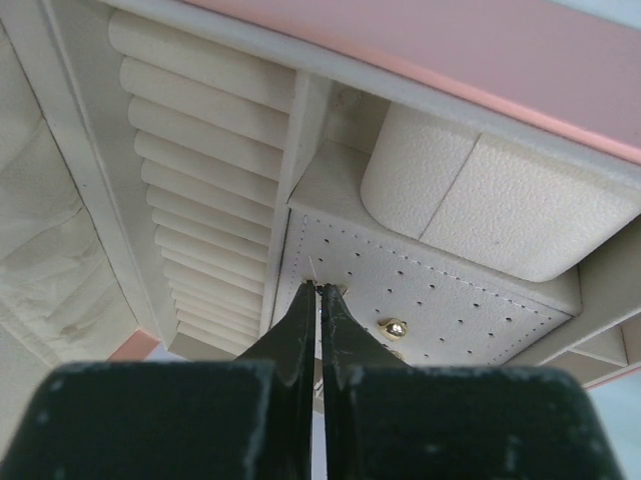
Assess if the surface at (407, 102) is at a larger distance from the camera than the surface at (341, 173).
no
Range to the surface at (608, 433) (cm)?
33.3 cm
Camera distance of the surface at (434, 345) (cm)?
16.2 cm
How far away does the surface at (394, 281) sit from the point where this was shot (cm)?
14.2 cm
